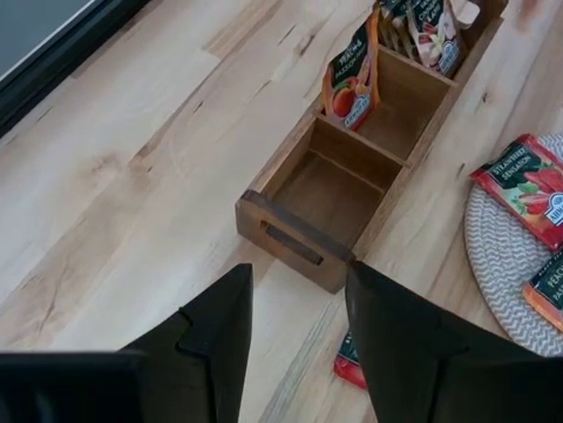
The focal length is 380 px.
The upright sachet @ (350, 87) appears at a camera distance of 258 mm.
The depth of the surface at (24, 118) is 289 mm.
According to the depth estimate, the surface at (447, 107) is 258 mm from the camera.
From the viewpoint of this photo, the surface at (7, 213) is 258 mm away.
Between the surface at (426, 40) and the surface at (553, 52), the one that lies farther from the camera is the surface at (553, 52).
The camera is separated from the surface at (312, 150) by 281 mm.
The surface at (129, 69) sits 314 mm from the camera.
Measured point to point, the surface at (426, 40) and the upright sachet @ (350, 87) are 72 mm apart.
